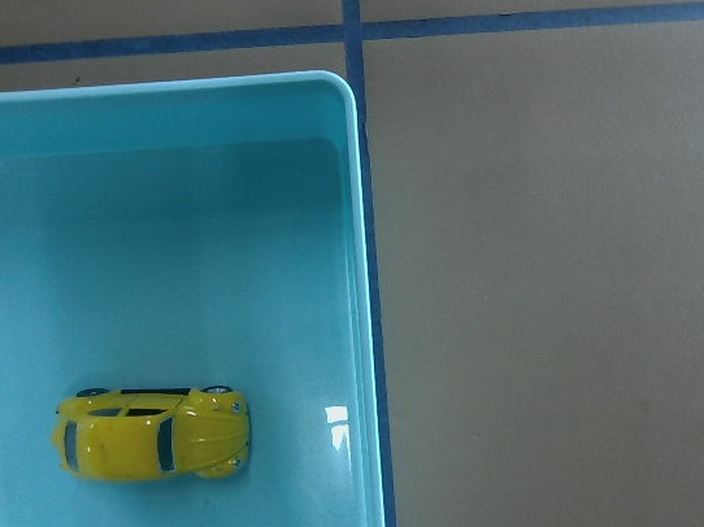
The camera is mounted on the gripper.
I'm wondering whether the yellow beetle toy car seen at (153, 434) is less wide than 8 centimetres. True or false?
true
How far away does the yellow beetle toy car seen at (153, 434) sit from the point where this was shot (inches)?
about 12.4 inches
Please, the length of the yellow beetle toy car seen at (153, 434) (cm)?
about 10.4 centimetres
